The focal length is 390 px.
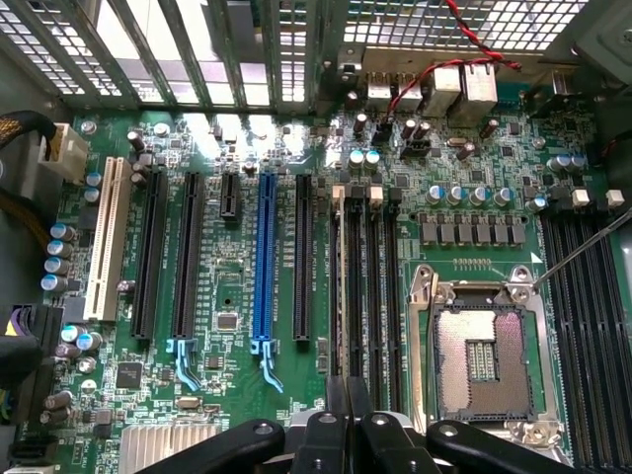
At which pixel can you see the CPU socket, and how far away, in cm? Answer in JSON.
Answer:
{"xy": [481, 358], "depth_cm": 20.5}

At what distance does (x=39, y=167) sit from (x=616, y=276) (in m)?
0.325

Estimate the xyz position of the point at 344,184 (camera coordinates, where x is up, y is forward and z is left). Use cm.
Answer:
(3.3, 22.6, -1.7)

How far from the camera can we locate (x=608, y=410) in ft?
0.659

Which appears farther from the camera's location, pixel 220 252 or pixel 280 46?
pixel 220 252

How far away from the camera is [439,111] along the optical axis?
233 mm

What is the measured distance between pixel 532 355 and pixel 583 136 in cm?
14.2

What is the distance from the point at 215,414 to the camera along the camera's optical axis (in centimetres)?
19.3

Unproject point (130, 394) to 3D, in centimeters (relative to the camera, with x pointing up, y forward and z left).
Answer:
(-7.7, 19.3, 9.2)

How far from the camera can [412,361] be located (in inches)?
7.99

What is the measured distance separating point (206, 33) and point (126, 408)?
8.79 inches

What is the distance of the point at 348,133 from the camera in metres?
0.235

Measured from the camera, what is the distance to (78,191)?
21.5 centimetres

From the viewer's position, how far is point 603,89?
22.9 centimetres

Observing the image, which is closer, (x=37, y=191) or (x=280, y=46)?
(x=280, y=46)

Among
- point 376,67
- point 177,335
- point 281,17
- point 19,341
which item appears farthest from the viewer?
point 376,67

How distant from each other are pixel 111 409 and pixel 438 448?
0.551 ft

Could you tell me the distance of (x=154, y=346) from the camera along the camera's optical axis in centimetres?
19.9
